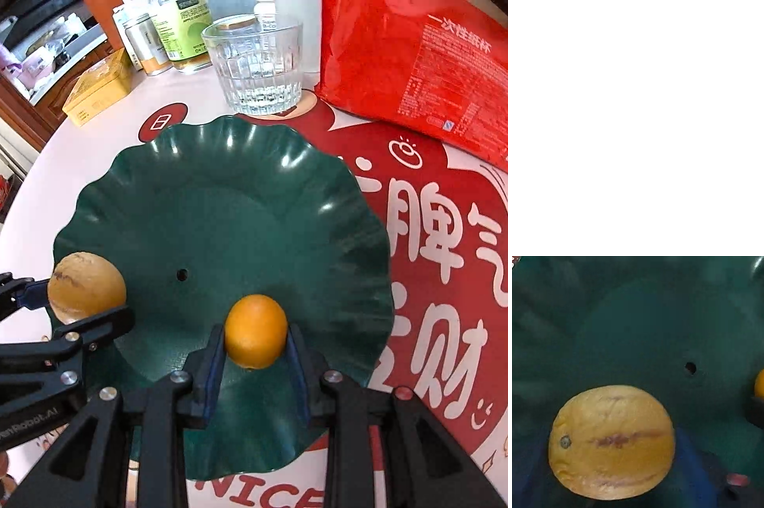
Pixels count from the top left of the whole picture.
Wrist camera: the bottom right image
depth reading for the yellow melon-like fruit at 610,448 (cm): 8.1
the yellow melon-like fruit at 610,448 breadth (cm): 5.0
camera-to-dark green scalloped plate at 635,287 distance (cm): 15.0
